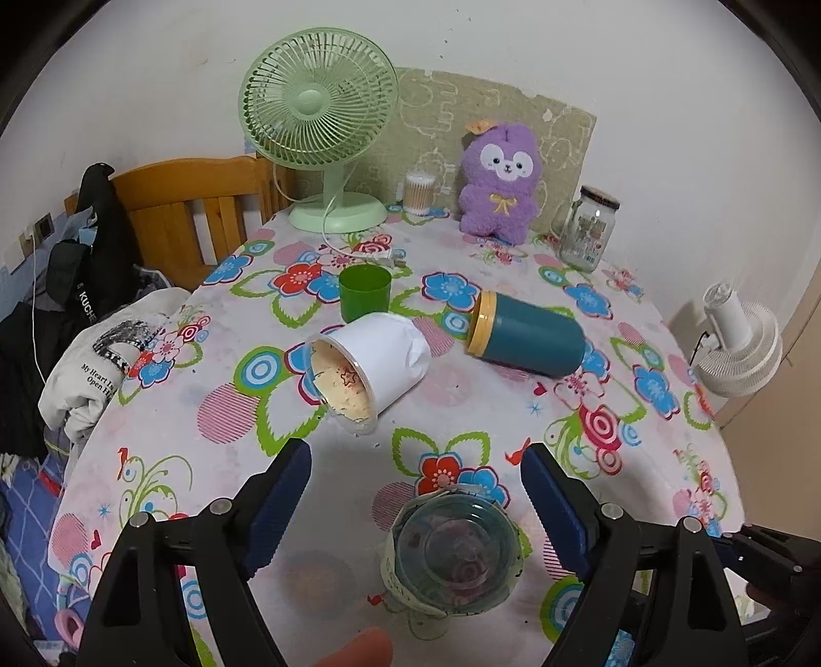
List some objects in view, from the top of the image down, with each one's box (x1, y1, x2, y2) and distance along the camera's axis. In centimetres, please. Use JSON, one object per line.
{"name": "purple plush toy", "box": [459, 124, 541, 245], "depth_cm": 43.2}
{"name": "wooden chair", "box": [112, 155, 294, 290], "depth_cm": 49.6}
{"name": "cotton swab container", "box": [402, 171, 435, 216], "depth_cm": 52.4}
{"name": "clear glass jar", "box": [559, 186, 620, 272], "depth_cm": 43.0}
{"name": "green plastic cup", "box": [339, 264, 392, 323], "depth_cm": 31.6}
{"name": "teal cylindrical container", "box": [466, 290, 585, 378], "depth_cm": 26.2}
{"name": "white paper cup", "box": [309, 312, 431, 435], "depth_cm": 20.9}

